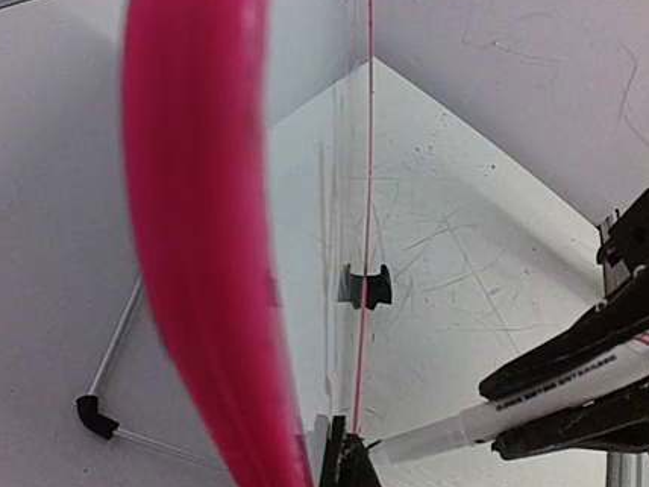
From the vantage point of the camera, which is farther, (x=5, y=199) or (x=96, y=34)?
(x=96, y=34)

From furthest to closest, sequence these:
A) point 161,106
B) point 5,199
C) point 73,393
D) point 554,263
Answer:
point 554,263 → point 5,199 → point 73,393 → point 161,106

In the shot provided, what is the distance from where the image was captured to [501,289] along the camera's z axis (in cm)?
47.7

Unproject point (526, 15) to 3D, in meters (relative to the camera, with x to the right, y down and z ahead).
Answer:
(0.273, -0.297, 0.604)

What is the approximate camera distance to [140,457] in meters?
0.241

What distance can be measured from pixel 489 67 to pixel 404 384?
1.617 ft

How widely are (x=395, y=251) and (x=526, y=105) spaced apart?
37.5 cm

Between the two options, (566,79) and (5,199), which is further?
(566,79)

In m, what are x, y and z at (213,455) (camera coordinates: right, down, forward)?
(-0.059, 0.116, 0.261)

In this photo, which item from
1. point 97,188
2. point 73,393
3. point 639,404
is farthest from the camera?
point 97,188

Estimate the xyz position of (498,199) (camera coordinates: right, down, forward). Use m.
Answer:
(0.206, -0.050, 0.588)

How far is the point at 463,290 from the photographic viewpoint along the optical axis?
449 millimetres

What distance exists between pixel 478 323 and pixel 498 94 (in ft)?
1.276

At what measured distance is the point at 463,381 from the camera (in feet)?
1.242

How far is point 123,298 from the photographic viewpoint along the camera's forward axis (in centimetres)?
29.5

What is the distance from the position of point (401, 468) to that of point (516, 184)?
45.1 cm

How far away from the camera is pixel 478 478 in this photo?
0.325 m

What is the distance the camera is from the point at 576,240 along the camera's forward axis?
0.630 metres

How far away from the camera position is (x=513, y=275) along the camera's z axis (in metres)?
0.503

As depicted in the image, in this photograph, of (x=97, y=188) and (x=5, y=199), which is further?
(x=97, y=188)

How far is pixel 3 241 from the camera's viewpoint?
0.274 metres

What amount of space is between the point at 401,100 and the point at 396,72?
8.7cm

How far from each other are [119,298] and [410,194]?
1.016ft
